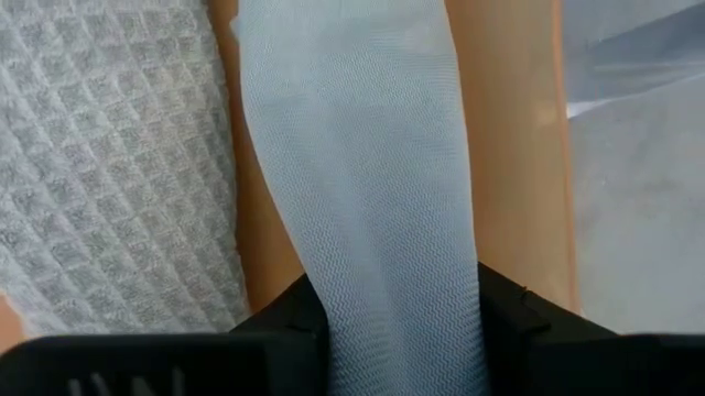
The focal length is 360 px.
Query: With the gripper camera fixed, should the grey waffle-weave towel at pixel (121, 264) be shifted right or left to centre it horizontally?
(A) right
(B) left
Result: (A)
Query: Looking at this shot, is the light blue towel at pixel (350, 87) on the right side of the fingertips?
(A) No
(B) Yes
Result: (A)
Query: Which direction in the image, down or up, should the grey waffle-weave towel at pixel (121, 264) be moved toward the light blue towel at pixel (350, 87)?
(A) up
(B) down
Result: (A)
